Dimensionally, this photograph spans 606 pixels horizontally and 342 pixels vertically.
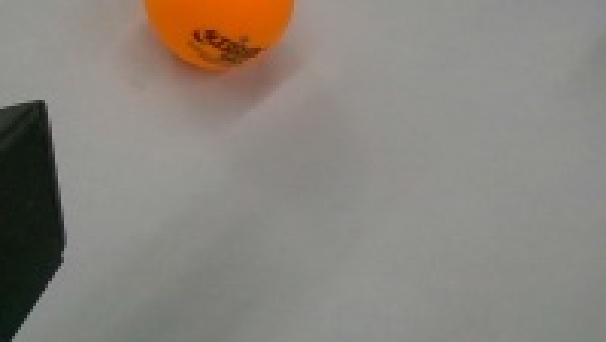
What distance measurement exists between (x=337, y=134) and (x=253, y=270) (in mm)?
48

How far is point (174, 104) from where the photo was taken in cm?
17.9

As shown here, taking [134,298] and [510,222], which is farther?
[510,222]

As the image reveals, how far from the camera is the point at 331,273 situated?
6.63 inches

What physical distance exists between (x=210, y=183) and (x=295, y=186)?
2.3cm

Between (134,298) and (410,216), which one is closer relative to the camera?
(134,298)

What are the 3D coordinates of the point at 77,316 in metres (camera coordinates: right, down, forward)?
(-0.050, 0.032, 0.149)

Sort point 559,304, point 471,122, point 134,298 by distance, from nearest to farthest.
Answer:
point 134,298, point 559,304, point 471,122

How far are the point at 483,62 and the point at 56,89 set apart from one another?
0.132 metres

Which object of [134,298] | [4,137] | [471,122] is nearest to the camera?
[4,137]

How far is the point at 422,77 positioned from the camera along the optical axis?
205 millimetres

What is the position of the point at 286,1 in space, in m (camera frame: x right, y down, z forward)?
(-0.004, -0.044, 0.168)

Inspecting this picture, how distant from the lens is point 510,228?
0.615 ft

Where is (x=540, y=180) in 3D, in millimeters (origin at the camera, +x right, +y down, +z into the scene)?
(72, 3, 198)

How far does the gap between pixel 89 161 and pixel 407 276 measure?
3.39 inches

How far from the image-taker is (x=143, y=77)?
180 mm

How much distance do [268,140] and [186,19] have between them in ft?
0.133

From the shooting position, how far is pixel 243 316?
15.8 cm

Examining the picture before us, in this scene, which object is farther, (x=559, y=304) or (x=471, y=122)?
(x=471, y=122)

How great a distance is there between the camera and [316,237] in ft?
0.564

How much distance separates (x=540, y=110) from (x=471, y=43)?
0.032 meters

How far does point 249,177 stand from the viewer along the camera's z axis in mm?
175

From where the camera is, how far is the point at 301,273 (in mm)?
166
